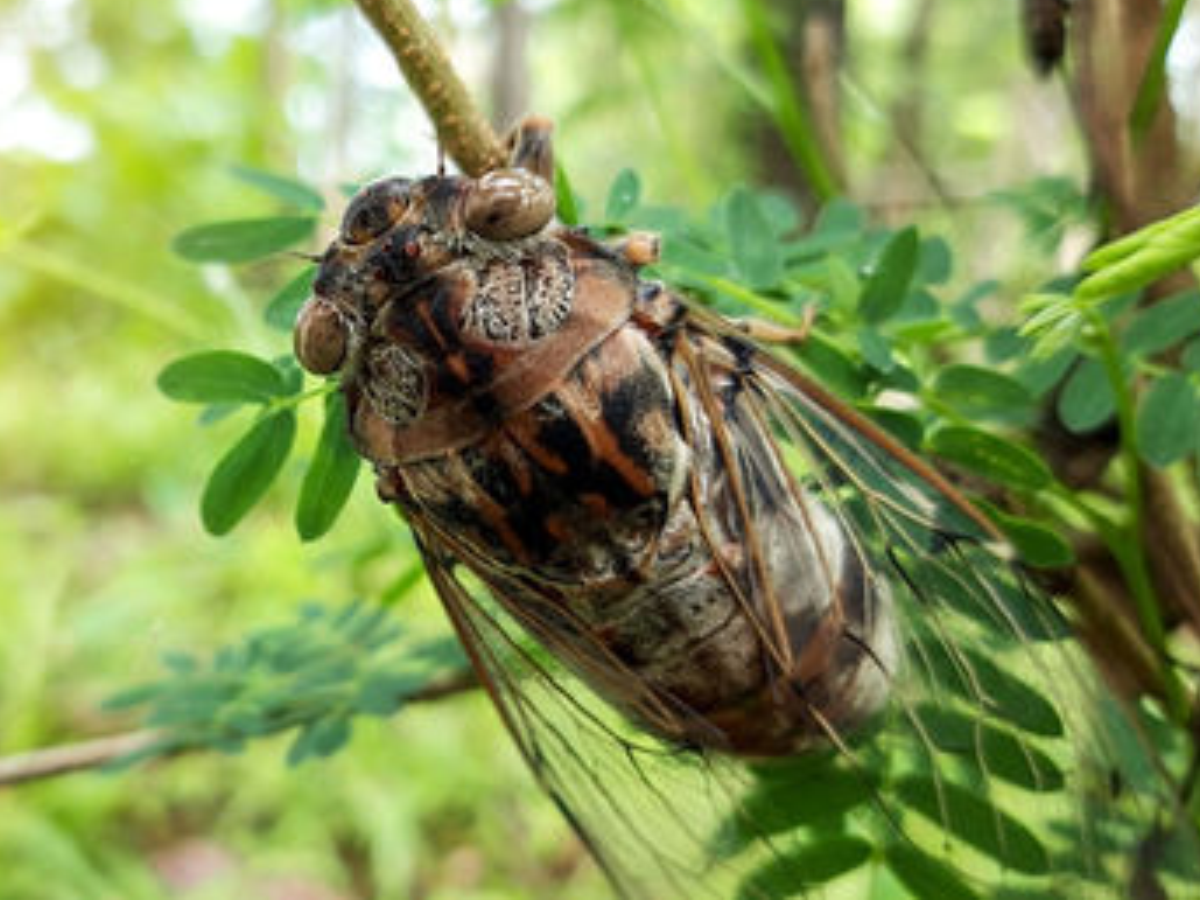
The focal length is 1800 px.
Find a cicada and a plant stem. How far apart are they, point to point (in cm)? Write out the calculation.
Cicada: pixel (701, 569), depth ≈ 9.3 cm
Plant stem: pixel (1138, 516), depth ≈ 9.5 cm
Gap in the image plane ≈ 2.4 cm
Depth gap = 9.5 - 9.3 = 0.2 cm
Straight-line distance = sqrt(gap in the image plane^2 + depth gap^2) = sqrt(2.4^2 + 0.2^2) = 2.4 cm
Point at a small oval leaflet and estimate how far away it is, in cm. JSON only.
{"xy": [243, 239], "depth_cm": 10.4}
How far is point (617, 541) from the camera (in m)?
0.09
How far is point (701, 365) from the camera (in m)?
0.09
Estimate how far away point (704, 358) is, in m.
0.09
